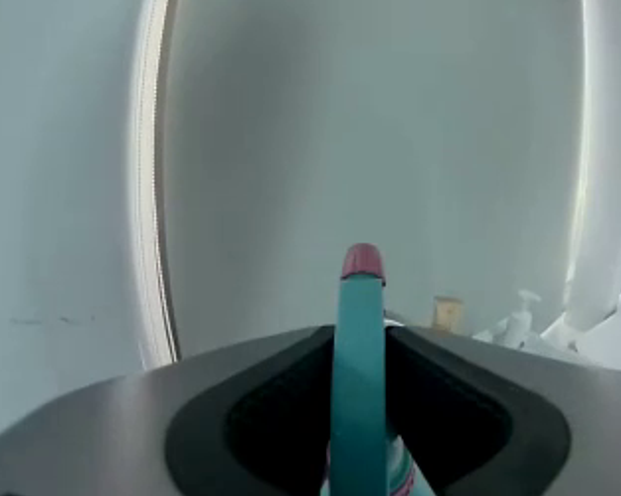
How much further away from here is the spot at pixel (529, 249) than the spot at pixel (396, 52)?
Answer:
0.310 m
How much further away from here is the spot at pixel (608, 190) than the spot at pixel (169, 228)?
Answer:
0.400 m
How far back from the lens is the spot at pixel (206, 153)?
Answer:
0.431 m
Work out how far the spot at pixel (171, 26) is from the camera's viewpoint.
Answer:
0.356 m
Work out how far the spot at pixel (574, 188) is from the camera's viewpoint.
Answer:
0.828 m
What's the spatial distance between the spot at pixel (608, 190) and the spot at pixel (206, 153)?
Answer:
1.437 m
